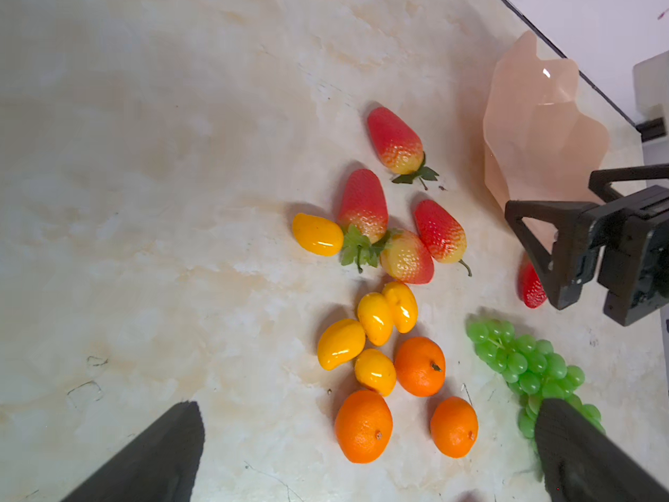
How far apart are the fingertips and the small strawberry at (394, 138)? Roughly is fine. 0.23 metres.
